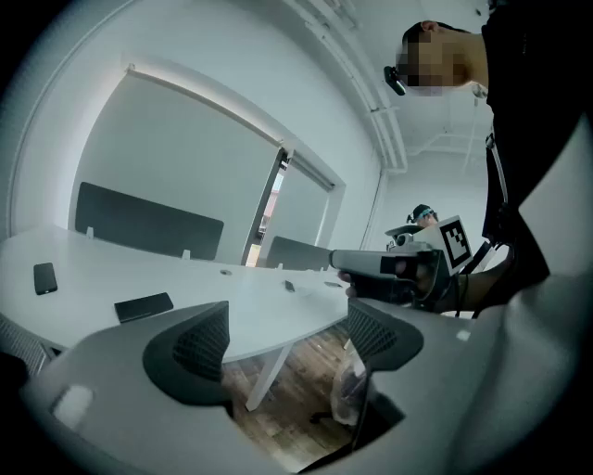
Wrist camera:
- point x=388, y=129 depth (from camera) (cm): 138
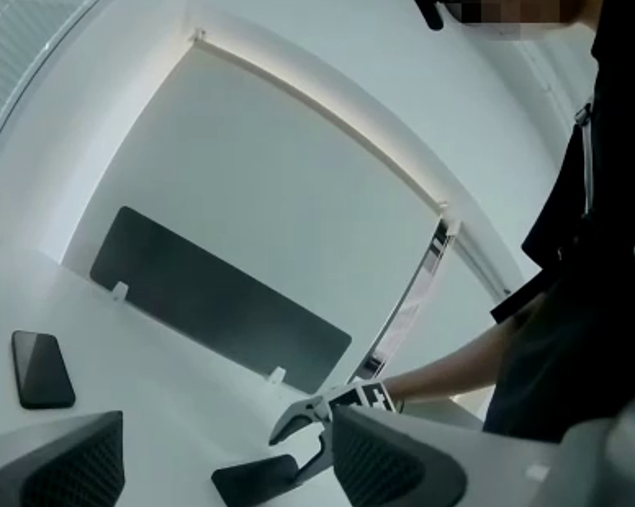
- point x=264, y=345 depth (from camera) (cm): 68
